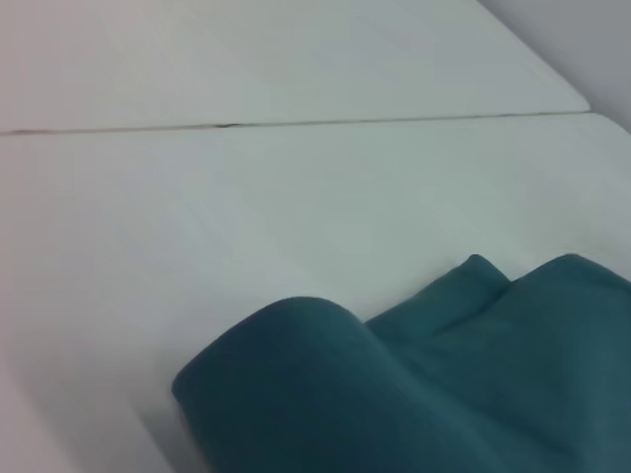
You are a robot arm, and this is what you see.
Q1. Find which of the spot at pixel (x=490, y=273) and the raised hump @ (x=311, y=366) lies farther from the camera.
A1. I'd go with the spot at pixel (x=490, y=273).

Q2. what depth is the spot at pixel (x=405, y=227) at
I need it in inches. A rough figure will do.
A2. Looks like 17 in.

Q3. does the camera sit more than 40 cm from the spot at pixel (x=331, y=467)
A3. no

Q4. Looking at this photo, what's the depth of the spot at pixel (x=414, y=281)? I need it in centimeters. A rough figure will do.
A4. 40 cm or so.

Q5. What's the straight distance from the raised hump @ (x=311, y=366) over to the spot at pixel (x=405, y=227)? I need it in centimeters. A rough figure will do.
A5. roughly 20 cm

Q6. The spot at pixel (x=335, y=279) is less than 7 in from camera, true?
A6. no

